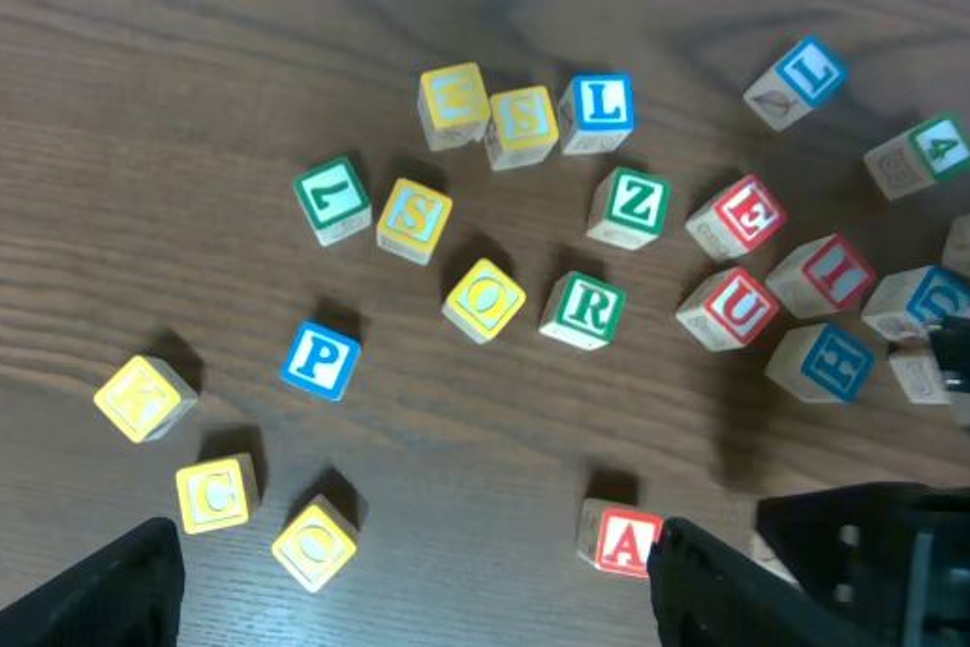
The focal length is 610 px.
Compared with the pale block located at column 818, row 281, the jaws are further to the left in the image.
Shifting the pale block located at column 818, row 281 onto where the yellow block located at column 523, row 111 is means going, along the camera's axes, 150 mm to the left, 86 mm up and 2 mm forward.
